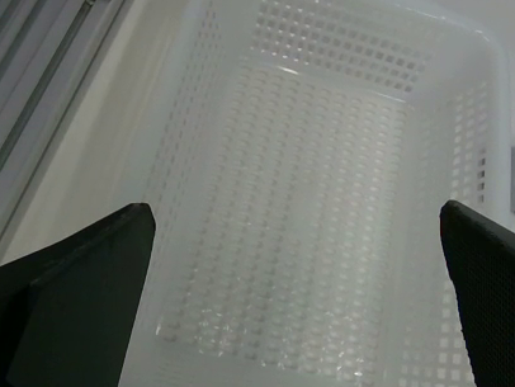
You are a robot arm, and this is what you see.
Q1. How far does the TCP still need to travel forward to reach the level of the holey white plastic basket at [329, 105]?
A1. 25.6 centimetres.

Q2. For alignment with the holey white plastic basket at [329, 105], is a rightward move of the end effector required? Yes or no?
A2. Yes.

